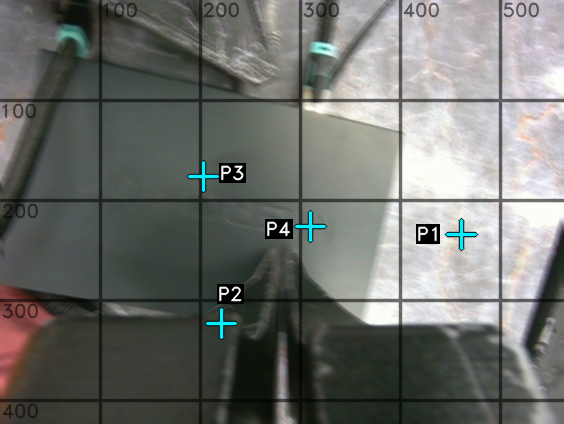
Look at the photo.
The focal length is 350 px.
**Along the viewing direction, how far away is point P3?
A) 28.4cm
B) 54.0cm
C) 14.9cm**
C)

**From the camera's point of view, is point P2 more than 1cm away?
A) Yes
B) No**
A)

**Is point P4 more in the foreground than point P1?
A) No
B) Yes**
B)

